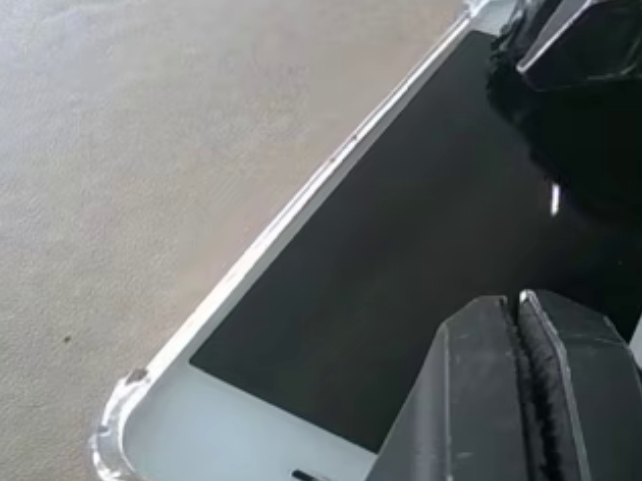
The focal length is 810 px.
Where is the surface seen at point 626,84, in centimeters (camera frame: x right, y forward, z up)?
(5.4, 13.9, 2.8)

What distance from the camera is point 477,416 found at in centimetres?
6.9

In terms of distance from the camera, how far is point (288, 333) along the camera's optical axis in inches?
4.45

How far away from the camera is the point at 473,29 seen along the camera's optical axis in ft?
0.500

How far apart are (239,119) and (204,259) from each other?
0.030 metres

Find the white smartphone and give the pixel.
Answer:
(461, 223)

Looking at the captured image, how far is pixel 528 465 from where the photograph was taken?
0.062 metres

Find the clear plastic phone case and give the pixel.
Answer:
(113, 445)

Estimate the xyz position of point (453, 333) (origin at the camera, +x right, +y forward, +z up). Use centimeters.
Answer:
(1.5, 9.0, -1.1)

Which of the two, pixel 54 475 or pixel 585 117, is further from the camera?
pixel 585 117

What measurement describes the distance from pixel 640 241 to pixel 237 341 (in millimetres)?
63

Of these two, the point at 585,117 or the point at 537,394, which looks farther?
the point at 585,117

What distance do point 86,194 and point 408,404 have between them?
0.236 ft

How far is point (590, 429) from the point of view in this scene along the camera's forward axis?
6.3 centimetres

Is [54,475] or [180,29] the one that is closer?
[54,475]

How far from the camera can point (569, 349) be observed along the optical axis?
2.87 inches

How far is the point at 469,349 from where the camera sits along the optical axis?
0.276ft

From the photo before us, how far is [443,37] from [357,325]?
6.7 centimetres

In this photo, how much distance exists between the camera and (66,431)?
0.351ft
